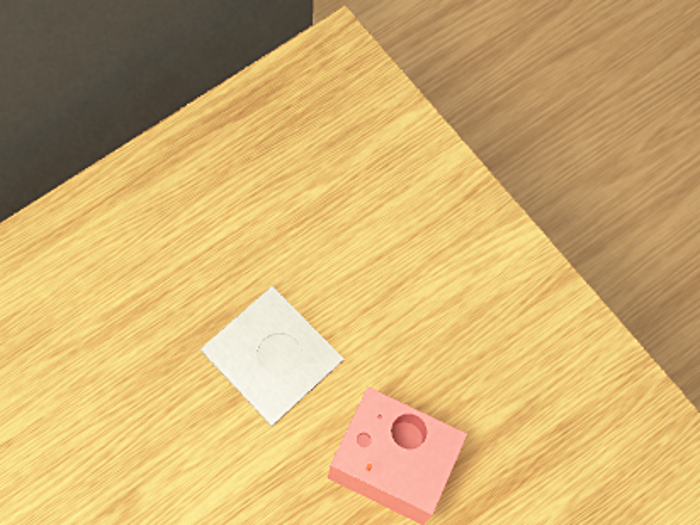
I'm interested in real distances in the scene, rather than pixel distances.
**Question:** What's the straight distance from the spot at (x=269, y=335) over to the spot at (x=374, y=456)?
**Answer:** 0.177 m

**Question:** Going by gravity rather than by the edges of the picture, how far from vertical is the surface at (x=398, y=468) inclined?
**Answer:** 90 degrees

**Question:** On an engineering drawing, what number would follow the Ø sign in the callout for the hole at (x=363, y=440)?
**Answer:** 0.014 m

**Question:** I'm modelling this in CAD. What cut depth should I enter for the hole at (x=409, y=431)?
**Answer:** 0.038 m

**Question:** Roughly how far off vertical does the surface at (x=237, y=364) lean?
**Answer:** 90 degrees

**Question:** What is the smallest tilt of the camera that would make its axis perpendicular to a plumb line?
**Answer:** 70 degrees

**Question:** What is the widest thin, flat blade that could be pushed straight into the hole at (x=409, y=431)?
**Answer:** 0.033 m

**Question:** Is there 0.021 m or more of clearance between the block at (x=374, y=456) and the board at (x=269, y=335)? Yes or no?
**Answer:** Yes

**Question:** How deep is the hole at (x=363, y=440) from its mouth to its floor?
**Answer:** 0.008 m

